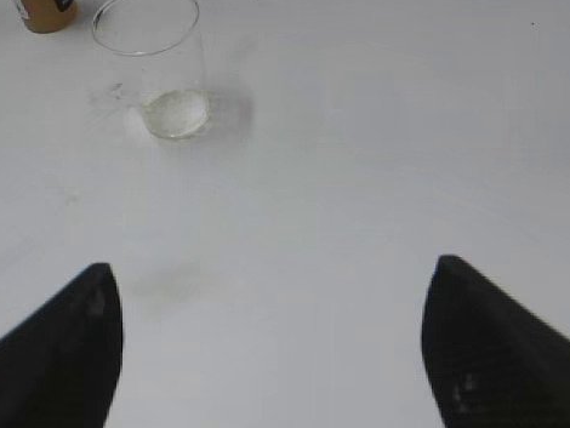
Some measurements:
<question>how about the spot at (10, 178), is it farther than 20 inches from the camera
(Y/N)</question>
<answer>N.</answer>
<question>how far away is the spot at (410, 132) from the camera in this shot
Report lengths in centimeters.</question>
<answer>About 43.3 centimeters.</answer>
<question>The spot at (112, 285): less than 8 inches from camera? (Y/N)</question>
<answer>Y.</answer>
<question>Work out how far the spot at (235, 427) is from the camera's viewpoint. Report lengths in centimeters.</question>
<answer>About 32.4 centimeters.</answer>
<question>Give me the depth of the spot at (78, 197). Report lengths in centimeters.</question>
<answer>About 42.1 centimeters.</answer>
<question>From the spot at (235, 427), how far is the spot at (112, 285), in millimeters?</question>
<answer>About 234 millimeters.</answer>
